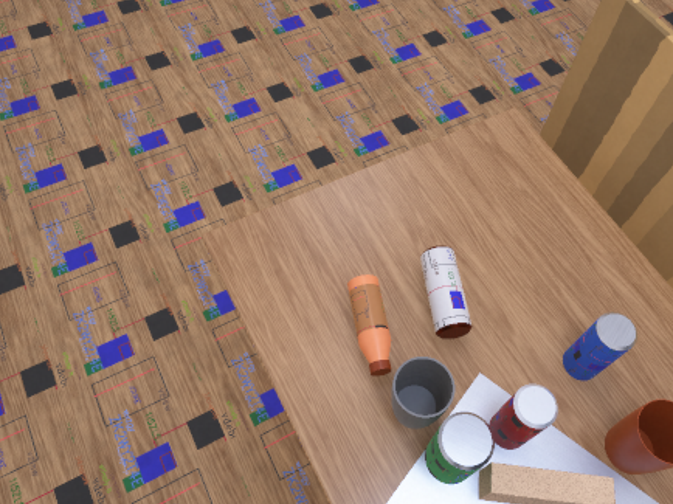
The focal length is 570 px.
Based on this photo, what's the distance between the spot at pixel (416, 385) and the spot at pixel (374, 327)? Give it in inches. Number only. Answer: 4
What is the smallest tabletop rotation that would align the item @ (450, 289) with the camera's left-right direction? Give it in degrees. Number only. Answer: 84
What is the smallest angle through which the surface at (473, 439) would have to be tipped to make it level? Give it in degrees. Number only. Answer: 0
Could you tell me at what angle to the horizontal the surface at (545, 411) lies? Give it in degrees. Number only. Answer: 1
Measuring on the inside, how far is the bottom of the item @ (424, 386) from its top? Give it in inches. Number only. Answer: 4
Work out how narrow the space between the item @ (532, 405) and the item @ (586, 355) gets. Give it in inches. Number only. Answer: 4
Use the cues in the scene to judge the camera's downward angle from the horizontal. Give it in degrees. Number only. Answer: 60
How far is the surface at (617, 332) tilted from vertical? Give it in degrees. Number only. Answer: 90
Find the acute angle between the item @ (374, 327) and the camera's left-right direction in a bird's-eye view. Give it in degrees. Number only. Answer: 81
